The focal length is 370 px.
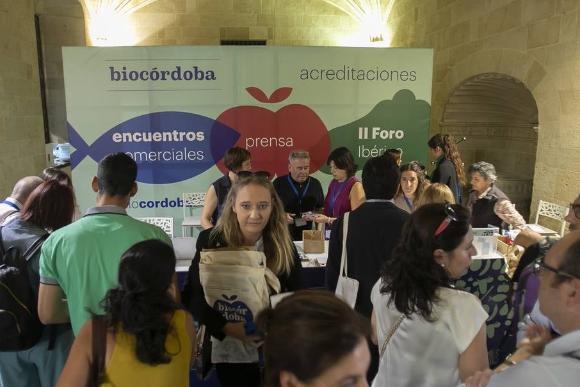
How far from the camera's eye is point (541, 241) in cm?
208

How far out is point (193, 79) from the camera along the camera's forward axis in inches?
193

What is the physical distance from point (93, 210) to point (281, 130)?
12.1 ft

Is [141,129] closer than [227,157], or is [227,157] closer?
[227,157]

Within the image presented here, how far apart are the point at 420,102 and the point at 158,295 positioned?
16.5 ft

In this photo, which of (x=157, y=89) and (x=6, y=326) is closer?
(x=6, y=326)

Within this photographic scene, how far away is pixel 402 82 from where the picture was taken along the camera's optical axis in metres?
5.31

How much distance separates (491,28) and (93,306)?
6590 mm

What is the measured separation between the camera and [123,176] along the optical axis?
1.86 metres

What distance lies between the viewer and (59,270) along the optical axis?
166 cm

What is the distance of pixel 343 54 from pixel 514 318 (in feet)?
12.8

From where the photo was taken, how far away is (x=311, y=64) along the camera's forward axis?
5.13 meters

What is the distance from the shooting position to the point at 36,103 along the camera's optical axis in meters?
6.16

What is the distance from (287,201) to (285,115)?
1870 mm

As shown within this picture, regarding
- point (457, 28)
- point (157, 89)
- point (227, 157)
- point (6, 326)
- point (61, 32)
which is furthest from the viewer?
point (61, 32)

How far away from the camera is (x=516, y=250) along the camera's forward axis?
3100 millimetres

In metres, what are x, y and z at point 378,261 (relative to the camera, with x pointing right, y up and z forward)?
(0.49, -0.38, 2.14)

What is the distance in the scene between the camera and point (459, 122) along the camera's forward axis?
872cm

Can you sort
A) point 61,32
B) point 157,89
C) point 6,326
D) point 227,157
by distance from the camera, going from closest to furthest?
point 6,326, point 227,157, point 157,89, point 61,32

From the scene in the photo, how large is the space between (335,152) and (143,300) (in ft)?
9.15

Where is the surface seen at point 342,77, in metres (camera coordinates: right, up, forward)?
(0.72, 1.62, 5.22)

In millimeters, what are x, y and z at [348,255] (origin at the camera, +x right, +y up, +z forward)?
(337, -361, 2218)

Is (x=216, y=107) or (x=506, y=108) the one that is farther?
(x=506, y=108)
